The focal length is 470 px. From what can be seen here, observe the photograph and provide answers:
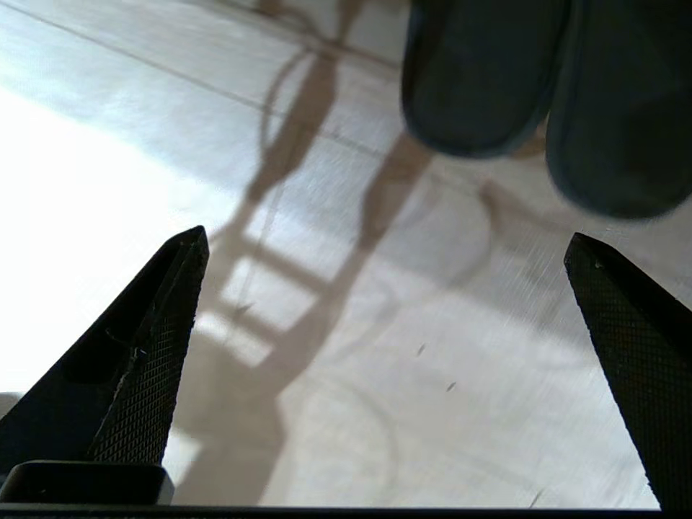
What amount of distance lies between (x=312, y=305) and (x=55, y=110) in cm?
28.0

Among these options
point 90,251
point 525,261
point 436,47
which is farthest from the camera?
point 90,251

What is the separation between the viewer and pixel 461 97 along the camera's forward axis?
24.2 cm

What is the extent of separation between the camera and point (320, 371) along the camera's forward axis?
1.298 feet

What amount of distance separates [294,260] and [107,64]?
224 mm

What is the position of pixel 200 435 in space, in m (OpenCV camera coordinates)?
(-0.137, 0.165, 0.437)

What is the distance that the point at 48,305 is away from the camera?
448 millimetres

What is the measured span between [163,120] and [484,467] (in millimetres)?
388

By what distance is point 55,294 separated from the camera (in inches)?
17.48

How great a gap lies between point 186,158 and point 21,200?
6.95 inches

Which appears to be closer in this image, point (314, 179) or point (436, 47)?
point (436, 47)

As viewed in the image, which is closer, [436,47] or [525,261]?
[436,47]

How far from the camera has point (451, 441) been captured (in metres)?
0.380

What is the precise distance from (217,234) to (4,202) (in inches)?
8.60

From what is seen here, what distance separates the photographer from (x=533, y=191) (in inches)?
12.85

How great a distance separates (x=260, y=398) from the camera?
0.414 metres

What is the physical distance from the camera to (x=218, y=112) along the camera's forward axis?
37.1 centimetres

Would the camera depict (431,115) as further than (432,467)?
No

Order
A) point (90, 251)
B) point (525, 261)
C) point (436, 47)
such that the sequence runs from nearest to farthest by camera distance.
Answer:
1. point (436, 47)
2. point (525, 261)
3. point (90, 251)

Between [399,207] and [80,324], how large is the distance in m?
0.324

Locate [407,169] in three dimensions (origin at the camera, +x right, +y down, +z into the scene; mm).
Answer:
(45, -67, 345)

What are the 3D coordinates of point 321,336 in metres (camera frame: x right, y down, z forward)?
(-0.021, 0.064, 0.389)

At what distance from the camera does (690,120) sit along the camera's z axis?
21.0 cm
